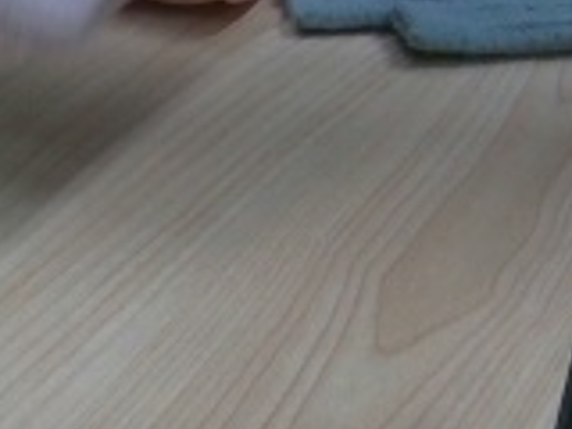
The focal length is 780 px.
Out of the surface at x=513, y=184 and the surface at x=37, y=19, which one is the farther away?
The surface at x=513, y=184

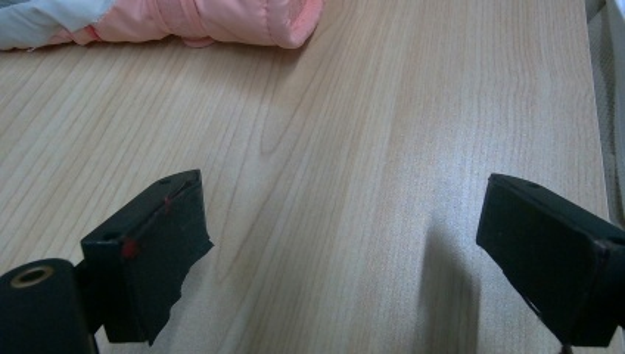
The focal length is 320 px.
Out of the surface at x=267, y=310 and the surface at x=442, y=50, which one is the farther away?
The surface at x=442, y=50

